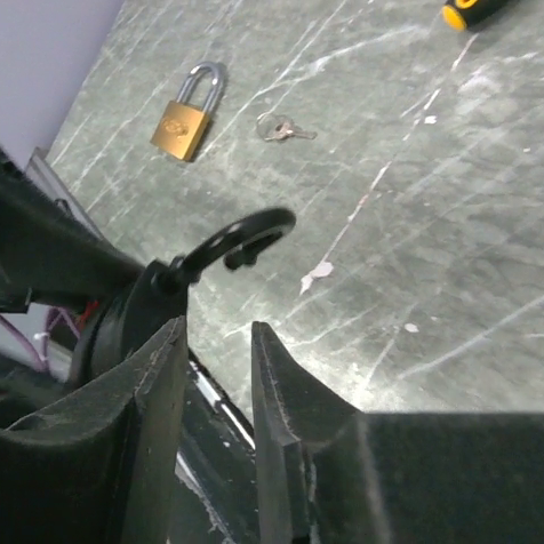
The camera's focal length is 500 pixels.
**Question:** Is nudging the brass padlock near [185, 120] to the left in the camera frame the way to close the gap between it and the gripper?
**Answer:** no

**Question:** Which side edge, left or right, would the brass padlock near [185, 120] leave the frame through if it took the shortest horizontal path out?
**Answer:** left

